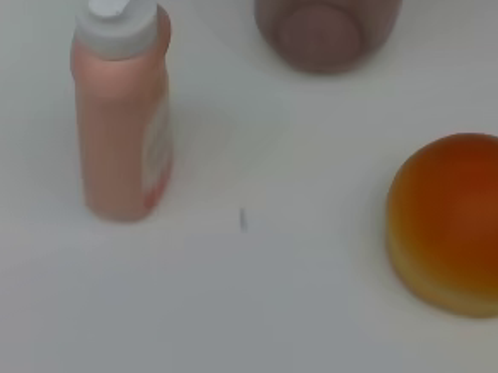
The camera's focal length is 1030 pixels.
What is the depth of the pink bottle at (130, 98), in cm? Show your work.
Physical span ≈ 3.3 cm
Edge pixels: (75, 100), (167, 97)
Apparent span = sqrt((167 - 75)^2 + (100 - 97)^2) = 92 px
Depth = focal length * physical span / apparent span = 1030 * 3.3 / 92 = 36.9 cm
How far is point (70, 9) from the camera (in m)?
0.485
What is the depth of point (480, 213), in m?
0.369
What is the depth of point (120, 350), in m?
0.385
